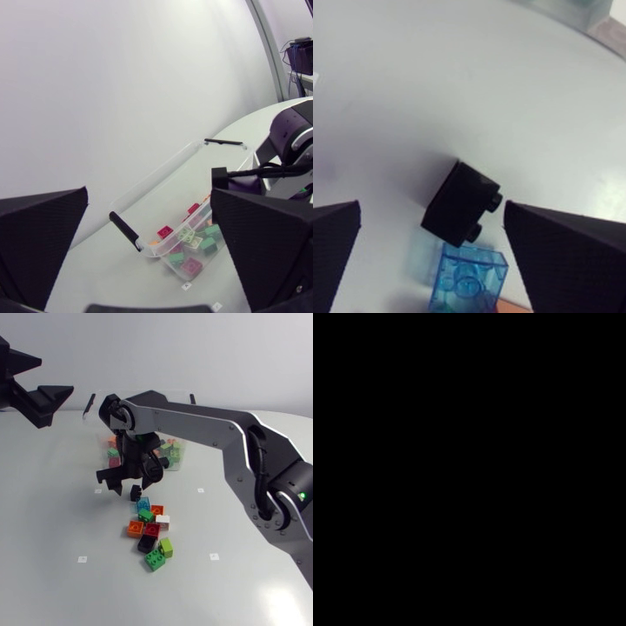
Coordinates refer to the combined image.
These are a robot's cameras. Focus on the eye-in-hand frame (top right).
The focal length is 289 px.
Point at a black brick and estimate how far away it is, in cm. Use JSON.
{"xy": [463, 202], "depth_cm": 11.3}
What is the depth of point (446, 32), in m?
0.147
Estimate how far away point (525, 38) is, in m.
0.145
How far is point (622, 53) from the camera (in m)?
0.134
